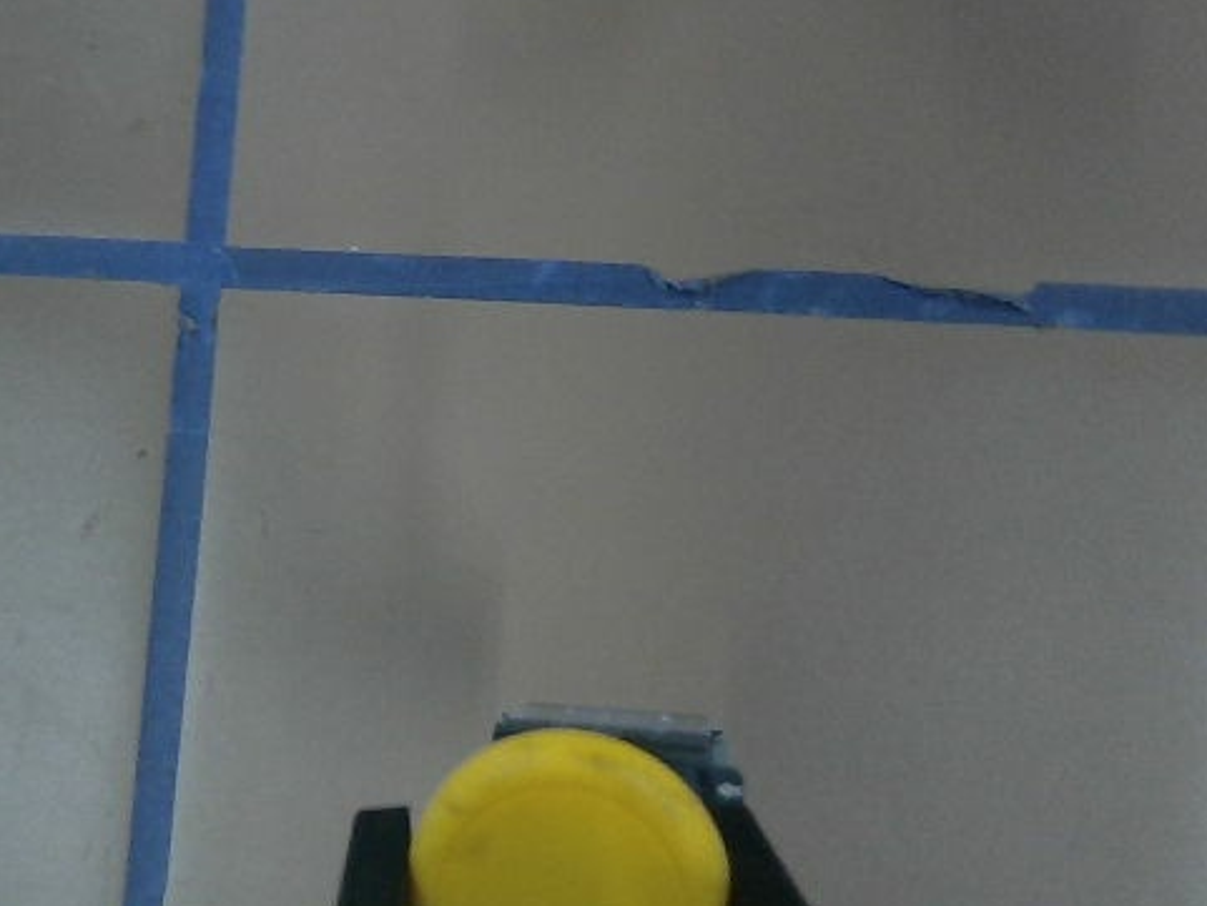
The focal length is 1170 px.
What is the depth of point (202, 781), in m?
0.27
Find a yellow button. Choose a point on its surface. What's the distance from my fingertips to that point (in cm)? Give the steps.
Where the fingertips would meet: at (553, 883), depth ≈ 16.0 cm
Yellow button: at (570, 867), depth ≈ 13.5 cm
Forward = object depth − fingertip depth = 13.5 − 16.0 = -2.5 cm
Right of the fingertips ≈ 0.0 cm
Down from the fingertips ≈ -1.1 cm
Straight-line distance = √(forward² + right² + down²) = √((-2.5)² + 0.0² + (-1.1)²) = 2.7 cm
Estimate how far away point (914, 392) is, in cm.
25.6
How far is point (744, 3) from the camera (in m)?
0.26
